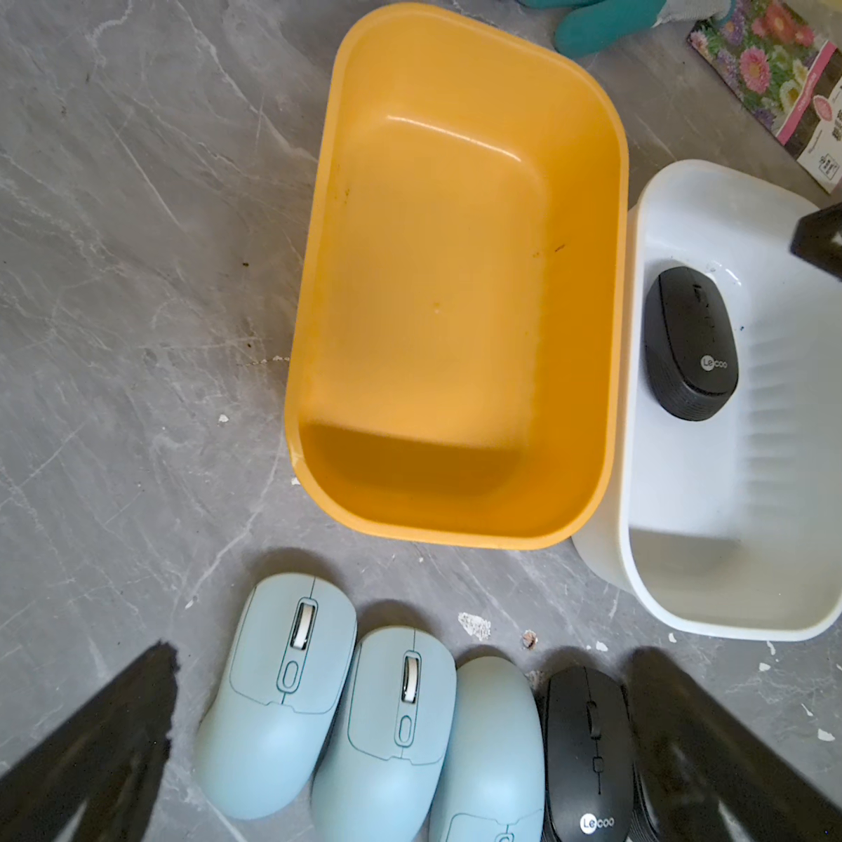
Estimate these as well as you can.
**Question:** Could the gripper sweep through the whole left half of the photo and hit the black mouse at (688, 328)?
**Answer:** No

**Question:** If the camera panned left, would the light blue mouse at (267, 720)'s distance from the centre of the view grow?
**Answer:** No

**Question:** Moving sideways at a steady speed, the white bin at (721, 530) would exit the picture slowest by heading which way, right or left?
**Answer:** Left

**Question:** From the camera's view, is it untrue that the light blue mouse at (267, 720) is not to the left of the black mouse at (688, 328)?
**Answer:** Yes

